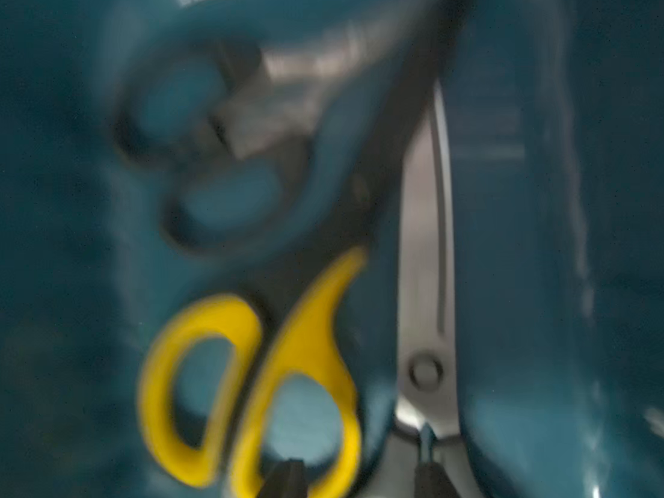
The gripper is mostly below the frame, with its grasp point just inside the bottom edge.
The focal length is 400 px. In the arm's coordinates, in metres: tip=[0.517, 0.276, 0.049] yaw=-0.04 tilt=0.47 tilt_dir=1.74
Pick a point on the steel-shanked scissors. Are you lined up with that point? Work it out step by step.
Steel-shanked scissors: pixel (427, 408)
Where the gripper would land: (368, 430)
Offset right in the picture ≈ 0.018 m
Offset up in the picture ≈ 0.008 m
Picture right, in the arm's axes = (cos(yaw), sin(yaw)) = (cos(-0.04), sin(-0.04)) = (0.999, -0.040)
Picture up, in the arm's axes = (-sin(yaw), cos(yaw)) = (0.040, 0.999)
Move = offset right × picture right + offset up × picture up = 0.018 × (0.999, -0.040) + 0.008 × (0.040, 0.999) = (0.018, 0.007) m
Goal = tip + move = (0.517, 0.276) + (0.018, 0.007) = (0.535, 0.283) m
Distance to move = √(0.018² + 0.007²) = 0.019 m
Lined up (within 0.02 m)? 0.019 < 0.02, so yes
